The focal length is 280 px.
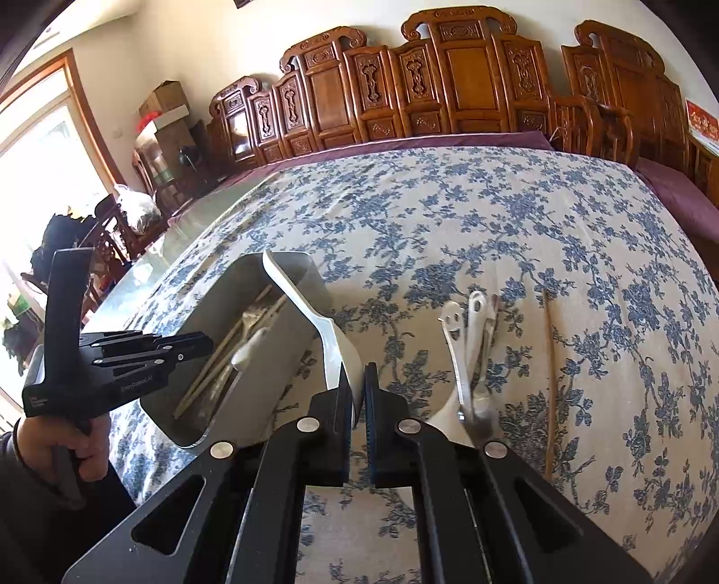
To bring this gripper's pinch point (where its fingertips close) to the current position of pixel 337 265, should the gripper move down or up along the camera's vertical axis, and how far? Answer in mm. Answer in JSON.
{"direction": "up", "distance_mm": 81}

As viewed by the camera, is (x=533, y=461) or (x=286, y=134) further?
(x=286, y=134)

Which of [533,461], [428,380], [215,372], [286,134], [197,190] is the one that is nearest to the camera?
[533,461]

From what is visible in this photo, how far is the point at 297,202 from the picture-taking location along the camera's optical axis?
0.52 meters

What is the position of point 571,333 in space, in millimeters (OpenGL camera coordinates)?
(178, -25, -180)

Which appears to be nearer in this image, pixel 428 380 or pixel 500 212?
pixel 428 380

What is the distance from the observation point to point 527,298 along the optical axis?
0.717 ft

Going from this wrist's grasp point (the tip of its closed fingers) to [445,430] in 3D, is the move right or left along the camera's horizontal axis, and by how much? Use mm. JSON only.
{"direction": "right", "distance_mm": 50}

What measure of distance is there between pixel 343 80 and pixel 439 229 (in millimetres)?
1249

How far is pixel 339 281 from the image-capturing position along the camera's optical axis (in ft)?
1.00

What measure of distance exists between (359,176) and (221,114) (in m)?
1.66

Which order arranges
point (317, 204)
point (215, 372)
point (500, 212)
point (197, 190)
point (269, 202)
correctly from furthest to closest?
point (197, 190), point (269, 202), point (317, 204), point (500, 212), point (215, 372)

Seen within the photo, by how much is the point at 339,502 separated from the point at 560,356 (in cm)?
19.5

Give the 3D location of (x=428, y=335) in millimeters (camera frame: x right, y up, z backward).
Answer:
(59, -27, -226)

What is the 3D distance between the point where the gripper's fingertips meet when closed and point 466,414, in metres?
0.09

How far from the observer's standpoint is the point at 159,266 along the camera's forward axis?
1.864ft

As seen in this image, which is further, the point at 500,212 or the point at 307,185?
the point at 307,185

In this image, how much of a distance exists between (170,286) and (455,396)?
52.6cm

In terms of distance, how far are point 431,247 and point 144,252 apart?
1.49 m

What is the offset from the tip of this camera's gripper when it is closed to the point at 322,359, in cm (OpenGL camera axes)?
(-3.2, -1.3, -10.9)

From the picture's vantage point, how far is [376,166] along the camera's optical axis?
1.801 ft

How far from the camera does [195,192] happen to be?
5.050ft

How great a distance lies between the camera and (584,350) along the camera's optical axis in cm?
16.5

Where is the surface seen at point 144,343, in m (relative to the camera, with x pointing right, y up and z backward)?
(-0.189, -0.036, -0.189)

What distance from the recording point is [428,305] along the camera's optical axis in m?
0.25

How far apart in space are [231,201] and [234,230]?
0.28 m

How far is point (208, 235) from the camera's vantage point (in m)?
0.56
